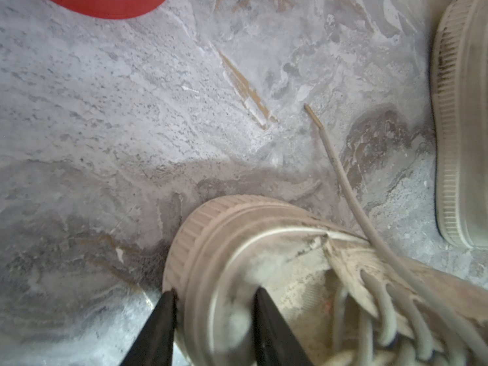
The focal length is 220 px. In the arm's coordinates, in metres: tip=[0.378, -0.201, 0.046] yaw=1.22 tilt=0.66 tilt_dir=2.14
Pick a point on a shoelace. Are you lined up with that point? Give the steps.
Shoelace: at (422, 348)
Where the gripper would land, going straight down: (214, 298)
Offset right in the picture ≈ 0.075 m
Offset up in the picture ≈ -0.017 m
Picture right, in the arm's axes = (cos(yaw), sin(yaw)) = (cos(1.22), sin(1.22)) = (0.344, 0.939)
Picture up, in the arm's axes = (-sin(yaw), cos(yaw)) = (-0.939, 0.344)
Move = offset right · picture right + offset up · picture up = 0.075 · (0.344, 0.939) + (-0.017) · (-0.939, 0.344) = (0.042, 0.065) m
Target = tip + move = (0.378, -0.201) + (0.042, 0.065) = (0.420, -0.136) m
Distance to move = √(0.042² + 0.065²) = 0.077 m
Lined up (within 0.02 m)? 0.077 ≥ 0.02, so no
